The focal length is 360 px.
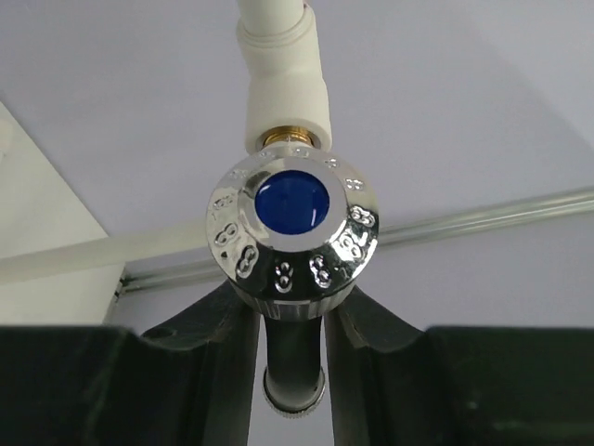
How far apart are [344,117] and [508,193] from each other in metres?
0.33

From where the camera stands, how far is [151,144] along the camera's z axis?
0.52m

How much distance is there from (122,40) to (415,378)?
0.50m

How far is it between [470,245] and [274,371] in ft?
1.95

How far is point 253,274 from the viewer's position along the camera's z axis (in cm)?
8.2

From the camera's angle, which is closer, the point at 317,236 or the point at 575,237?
the point at 317,236

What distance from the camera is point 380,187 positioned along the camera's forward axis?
23.39 inches

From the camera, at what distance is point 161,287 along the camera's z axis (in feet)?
2.25

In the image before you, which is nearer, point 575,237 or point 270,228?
point 270,228

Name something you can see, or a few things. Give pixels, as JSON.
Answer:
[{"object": "brass ring", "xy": [288, 136]}]

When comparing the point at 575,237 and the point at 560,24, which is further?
the point at 575,237

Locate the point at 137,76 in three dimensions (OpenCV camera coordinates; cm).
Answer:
(-20.4, -18.5, 45.9)

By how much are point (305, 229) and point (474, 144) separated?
0.55m

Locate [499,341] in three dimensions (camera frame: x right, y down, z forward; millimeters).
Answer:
(18, 11, 33)

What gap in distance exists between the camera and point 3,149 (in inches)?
17.69

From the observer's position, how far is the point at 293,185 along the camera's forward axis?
0.09m

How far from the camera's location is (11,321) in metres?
0.42

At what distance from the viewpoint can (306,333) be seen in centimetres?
10.1
